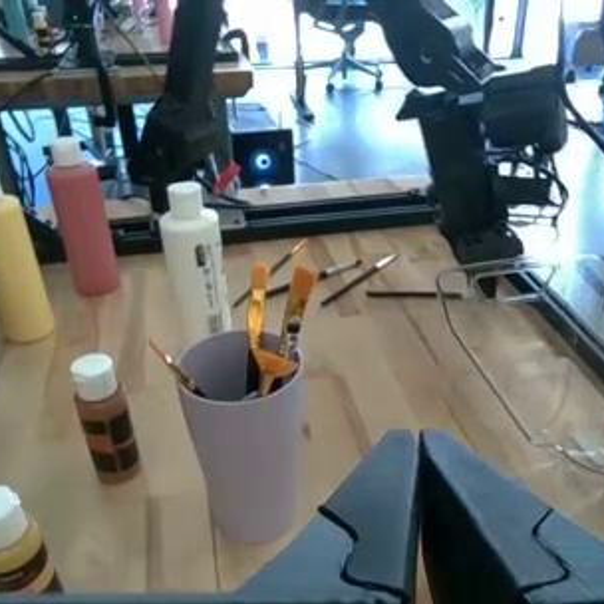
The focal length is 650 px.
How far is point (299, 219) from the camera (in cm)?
84.2
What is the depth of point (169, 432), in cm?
52.5
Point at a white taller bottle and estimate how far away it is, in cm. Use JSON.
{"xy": [187, 225], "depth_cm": 52.8}
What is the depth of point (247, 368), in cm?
41.6
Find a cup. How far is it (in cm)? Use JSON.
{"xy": [245, 430], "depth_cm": 37.8}
